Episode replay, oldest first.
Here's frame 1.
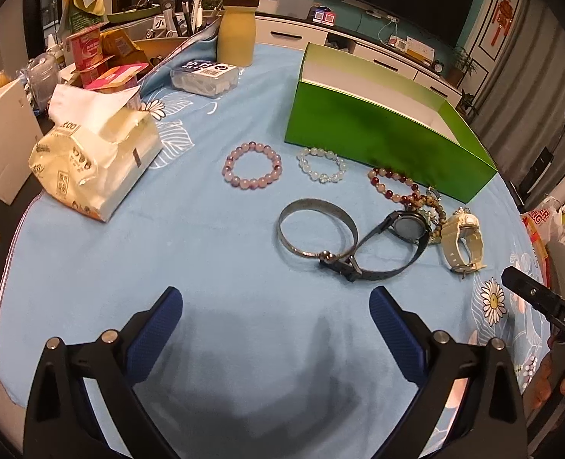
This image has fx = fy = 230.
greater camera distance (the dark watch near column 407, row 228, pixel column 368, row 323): The dark watch near column 407, row 228.
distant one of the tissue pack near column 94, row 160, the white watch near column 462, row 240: The white watch.
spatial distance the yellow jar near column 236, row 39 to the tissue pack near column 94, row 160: 32.5 cm.
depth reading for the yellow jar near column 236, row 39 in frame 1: 29.0 cm.
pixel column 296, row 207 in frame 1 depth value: 18.8 cm.
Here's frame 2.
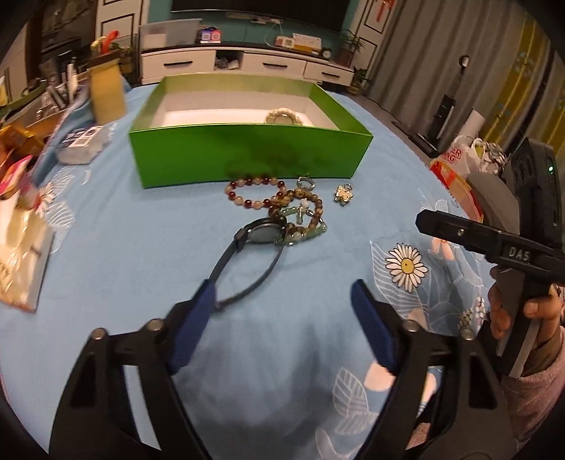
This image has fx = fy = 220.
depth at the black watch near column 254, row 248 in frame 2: 19.3 cm.
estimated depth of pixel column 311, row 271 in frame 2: 19.1 cm.
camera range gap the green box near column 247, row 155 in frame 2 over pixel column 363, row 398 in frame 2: 9.2 cm.
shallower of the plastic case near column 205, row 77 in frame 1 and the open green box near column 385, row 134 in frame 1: The open green box.
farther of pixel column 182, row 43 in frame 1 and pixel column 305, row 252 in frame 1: Pixel column 182, row 43 in frame 1.
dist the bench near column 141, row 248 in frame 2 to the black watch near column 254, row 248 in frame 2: 10.6 cm.
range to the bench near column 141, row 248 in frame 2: 16.5 cm.
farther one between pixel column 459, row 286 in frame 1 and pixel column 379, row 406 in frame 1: Pixel column 459, row 286 in frame 1.
